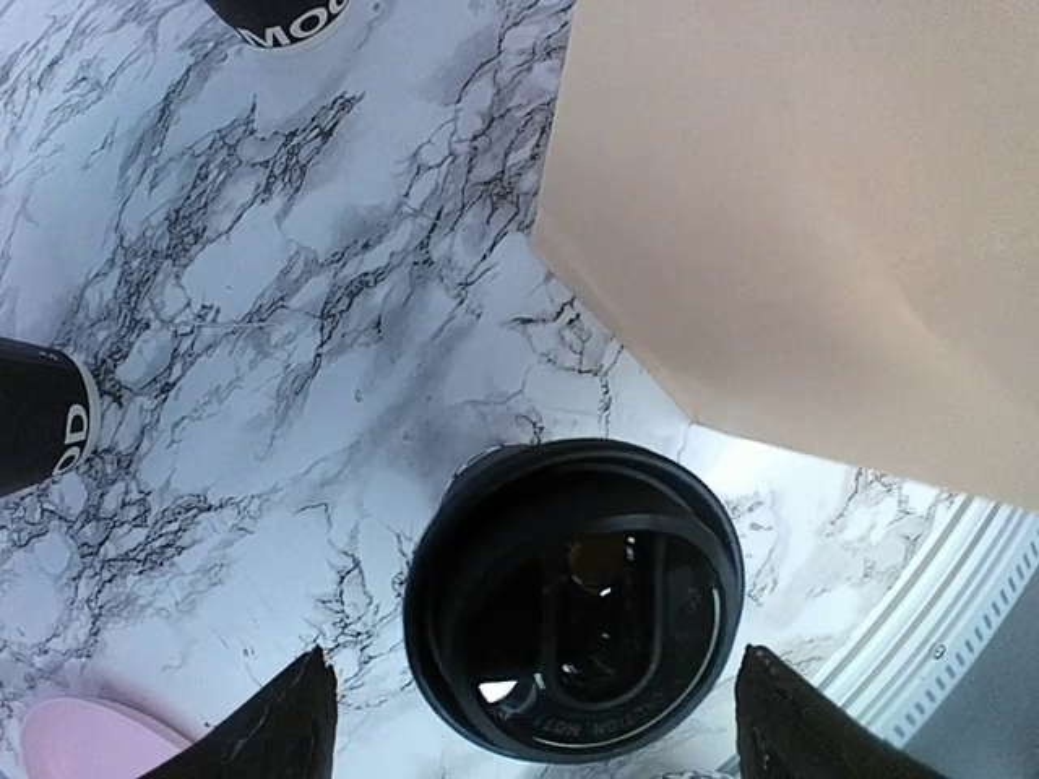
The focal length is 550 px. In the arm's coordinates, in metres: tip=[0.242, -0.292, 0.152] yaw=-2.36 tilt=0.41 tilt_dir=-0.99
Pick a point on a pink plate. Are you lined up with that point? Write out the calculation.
Pink plate: at (106, 731)
Spot straight below the gripper: (528, 649)
Error right in the picture ≈ -0.242 m
Error up in the picture ≈ -0.140 m
Picture right, in the arm's axes = (cos(yaw), sin(yaw)) = (cos(-2.36), sin(-2.36)) = (-0.710, -0.704)
Picture up, in the arm's axes = (-sin(yaw), cos(yaw)) = (0.704, -0.710)
Move = error right × picture right + error up × picture up = -0.242 × (-0.710, -0.704) + (-0.140) × (0.704, -0.710) = (0.073, 0.270) m
Goal = tip + move = (0.242, -0.292) + (0.073, 0.270) = (0.315, -0.022) m
Distance to move = √(0.073² + 0.270²) = 0.280 m
Lined up (within 0.02 m)? 0.280 ≥ 0.02, so no
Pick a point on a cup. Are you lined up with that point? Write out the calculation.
Cup: at (49, 393)
Spot straight below the gripper: (528, 649)
Error right in the picture ≈ -0.205 m
Error up in the picture ≈ 0.058 m
Picture right, in the arm's axes = (cos(yaw), sin(yaw)) = (cos(-2.36), sin(-2.36)) = (-0.710, -0.704)
Picture up, in the arm's axes = (-sin(yaw), cos(yaw)) = (0.704, -0.710)
Move = error right × picture right + error up × picture up = -0.205 × (-0.710, -0.704) + 0.058 × (0.704, -0.710) = (0.186, 0.103) m
Goal = tip + move = (0.242, -0.292) + (0.186, 0.103) = (0.428, -0.189) m
Distance to move = √(0.186² + 0.103²) = 0.213 m
Lined up (within 0.02 m)? 0.213 ≥ 0.02, so no
